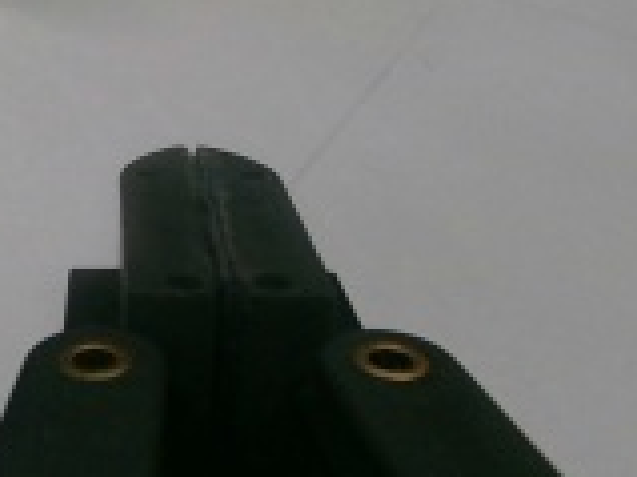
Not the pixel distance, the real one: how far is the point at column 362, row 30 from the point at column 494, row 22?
around 44 mm
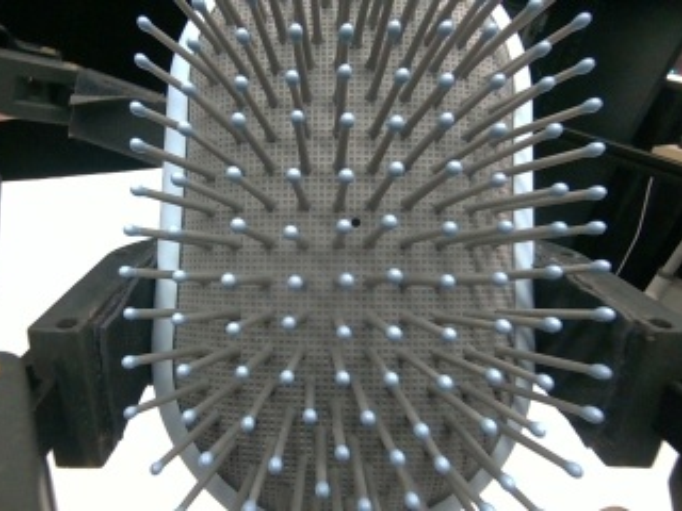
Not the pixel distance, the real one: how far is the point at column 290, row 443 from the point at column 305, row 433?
around 4 mm
